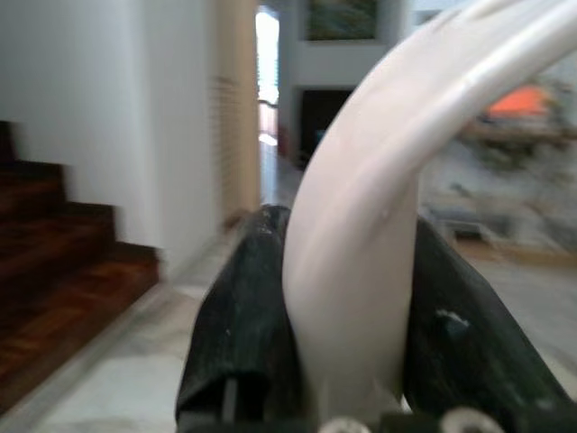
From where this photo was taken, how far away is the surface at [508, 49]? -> Maybe 0.065 m.
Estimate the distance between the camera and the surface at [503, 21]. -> I'd say 0.066 m.
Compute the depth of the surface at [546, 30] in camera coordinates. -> 0.063 m, roughly.
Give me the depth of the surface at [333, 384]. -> 0.061 m, roughly.
